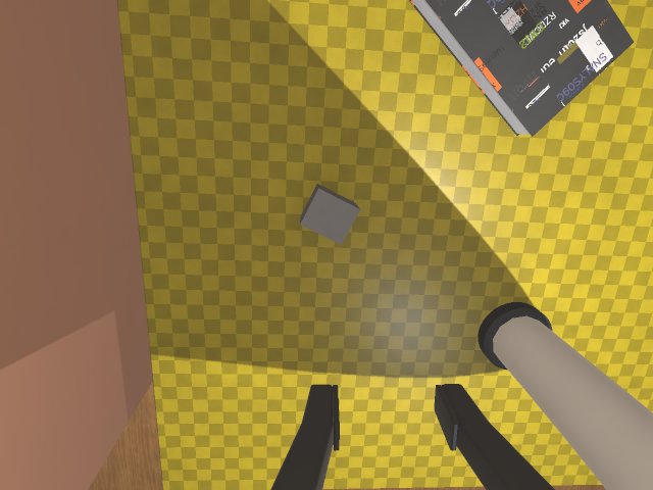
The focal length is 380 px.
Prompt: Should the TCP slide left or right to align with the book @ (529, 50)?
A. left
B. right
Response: B

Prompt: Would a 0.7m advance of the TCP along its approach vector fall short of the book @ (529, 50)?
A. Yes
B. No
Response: B

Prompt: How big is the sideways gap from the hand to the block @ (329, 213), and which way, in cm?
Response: left 1.8cm

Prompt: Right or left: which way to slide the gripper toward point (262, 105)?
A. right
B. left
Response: B

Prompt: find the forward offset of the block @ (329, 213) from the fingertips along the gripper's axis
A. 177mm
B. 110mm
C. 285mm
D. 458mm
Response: C

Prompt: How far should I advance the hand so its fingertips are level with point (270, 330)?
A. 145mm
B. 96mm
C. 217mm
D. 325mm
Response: D

